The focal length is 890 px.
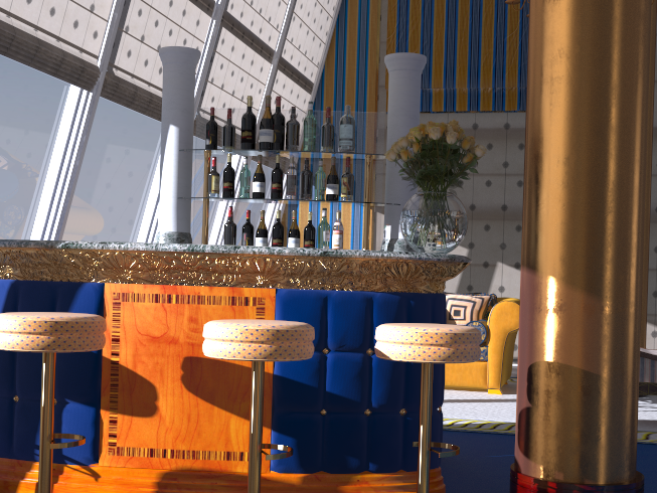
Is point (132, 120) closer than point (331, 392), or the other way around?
point (331, 392)

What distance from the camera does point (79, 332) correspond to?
313 centimetres

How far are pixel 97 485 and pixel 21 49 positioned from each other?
2.78 m

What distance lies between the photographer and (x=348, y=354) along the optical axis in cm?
360

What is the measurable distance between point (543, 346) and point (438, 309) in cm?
47

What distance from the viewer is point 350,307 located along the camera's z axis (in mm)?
3603

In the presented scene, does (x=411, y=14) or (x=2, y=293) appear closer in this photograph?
(x=2, y=293)

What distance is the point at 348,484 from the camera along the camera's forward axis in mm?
3577

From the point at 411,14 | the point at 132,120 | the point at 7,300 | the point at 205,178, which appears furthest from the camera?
the point at 132,120

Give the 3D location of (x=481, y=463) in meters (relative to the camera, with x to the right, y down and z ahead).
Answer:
(0.81, 1.15, 4.67)

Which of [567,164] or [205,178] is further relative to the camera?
[205,178]

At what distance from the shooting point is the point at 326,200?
474cm

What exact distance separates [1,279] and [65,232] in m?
25.2

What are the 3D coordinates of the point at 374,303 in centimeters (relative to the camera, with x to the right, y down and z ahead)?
(19, 23, 363)

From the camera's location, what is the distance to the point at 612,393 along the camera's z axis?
3.47 meters

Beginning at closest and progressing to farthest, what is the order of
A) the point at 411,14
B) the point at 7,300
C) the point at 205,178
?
the point at 7,300 → the point at 205,178 → the point at 411,14

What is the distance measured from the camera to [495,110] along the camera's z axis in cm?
985

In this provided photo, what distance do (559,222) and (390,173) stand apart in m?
1.52

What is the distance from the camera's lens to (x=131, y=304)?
3635 millimetres

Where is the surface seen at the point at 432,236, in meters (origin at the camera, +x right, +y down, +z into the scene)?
(0.43, -0.04, 3.66)

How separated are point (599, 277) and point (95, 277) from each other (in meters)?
2.02

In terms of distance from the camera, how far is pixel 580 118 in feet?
11.6

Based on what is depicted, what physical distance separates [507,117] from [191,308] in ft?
22.9
